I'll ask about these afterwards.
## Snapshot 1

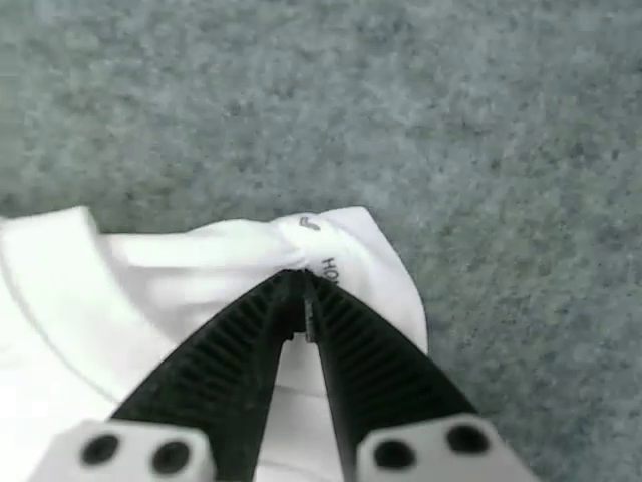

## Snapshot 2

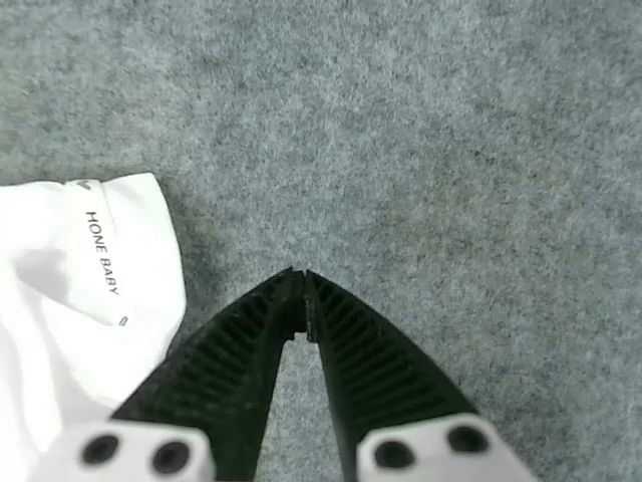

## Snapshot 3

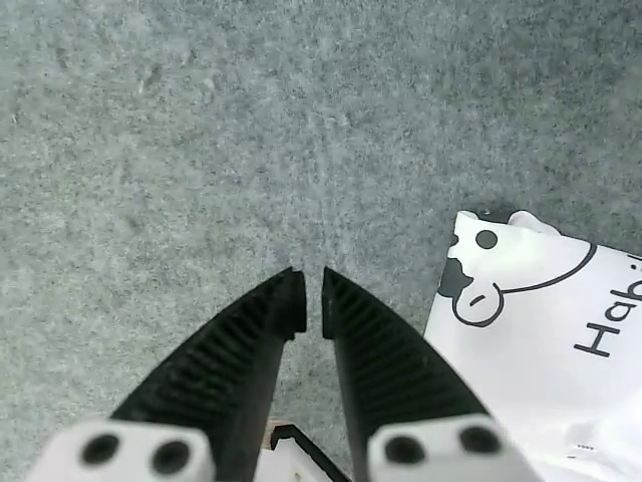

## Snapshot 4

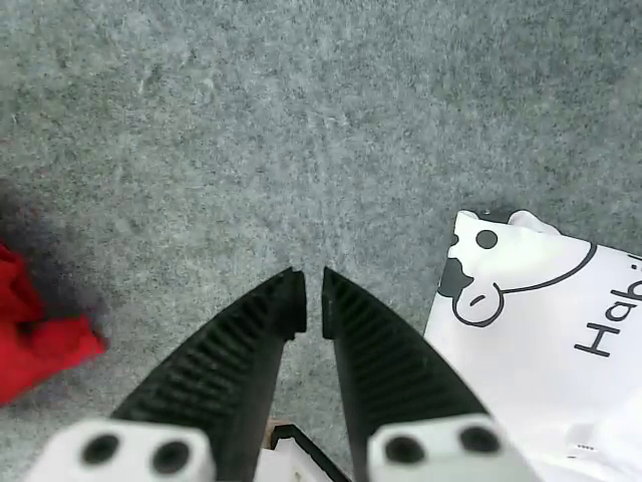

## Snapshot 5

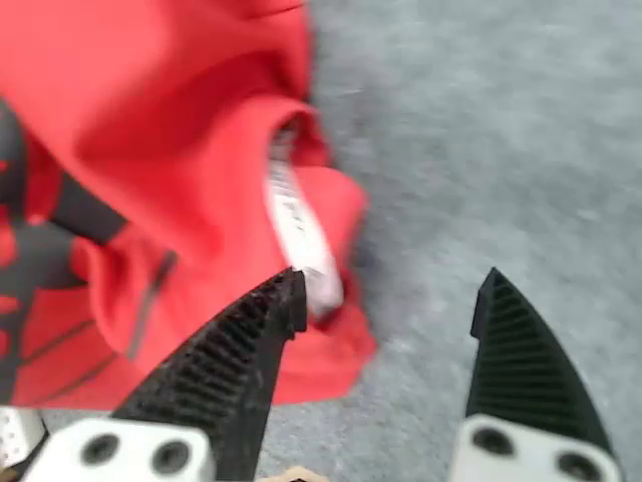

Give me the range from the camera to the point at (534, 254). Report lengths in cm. 19.9cm
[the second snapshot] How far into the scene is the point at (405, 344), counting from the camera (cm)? 10.2cm
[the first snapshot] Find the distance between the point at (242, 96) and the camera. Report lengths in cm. 11.6cm
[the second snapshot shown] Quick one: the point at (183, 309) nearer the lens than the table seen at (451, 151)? yep
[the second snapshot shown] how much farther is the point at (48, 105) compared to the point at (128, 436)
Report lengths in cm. 8.1cm
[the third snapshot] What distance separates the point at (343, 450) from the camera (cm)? 28.0cm
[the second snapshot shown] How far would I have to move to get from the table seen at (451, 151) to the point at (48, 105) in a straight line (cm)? 14.6cm
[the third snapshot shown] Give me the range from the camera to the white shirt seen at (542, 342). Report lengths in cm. 24.1cm
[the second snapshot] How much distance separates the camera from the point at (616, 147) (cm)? 18.1cm
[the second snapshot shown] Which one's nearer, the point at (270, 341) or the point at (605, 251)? the point at (270, 341)
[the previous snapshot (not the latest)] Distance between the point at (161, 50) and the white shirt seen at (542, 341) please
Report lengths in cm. 24.5cm
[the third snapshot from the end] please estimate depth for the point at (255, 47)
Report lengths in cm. 22.5cm
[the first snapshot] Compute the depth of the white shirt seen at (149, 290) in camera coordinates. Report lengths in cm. 11.7cm
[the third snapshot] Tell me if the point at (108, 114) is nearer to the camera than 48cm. yep
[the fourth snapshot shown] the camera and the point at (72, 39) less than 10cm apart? nope
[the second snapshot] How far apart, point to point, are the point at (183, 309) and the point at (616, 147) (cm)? 17.5cm
